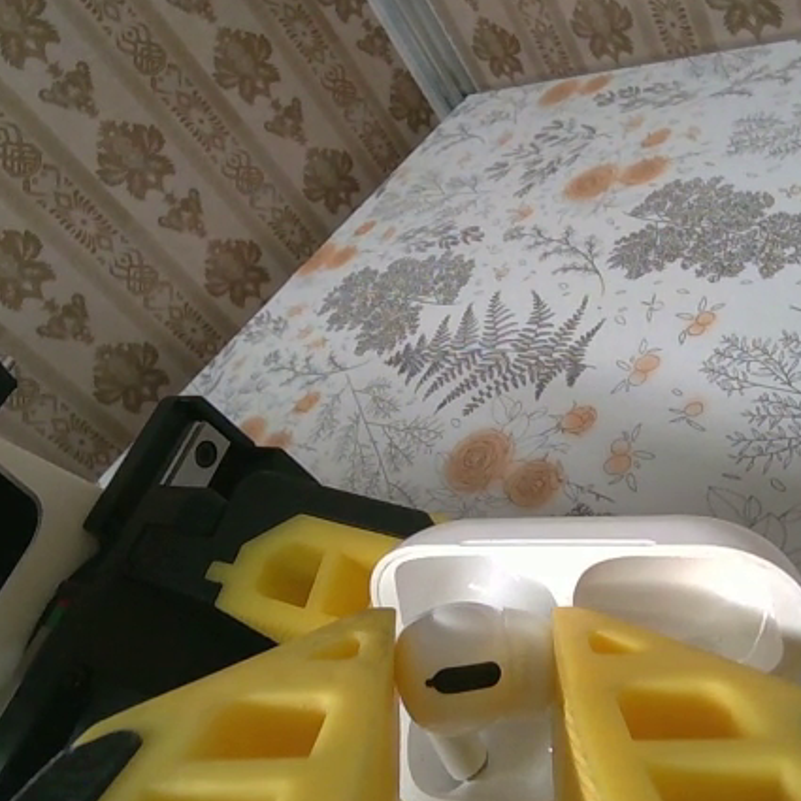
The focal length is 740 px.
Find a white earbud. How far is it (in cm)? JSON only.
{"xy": [470, 662], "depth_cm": 8.4}
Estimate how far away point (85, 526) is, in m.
0.15
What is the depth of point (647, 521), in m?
0.10
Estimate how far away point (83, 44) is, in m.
0.61
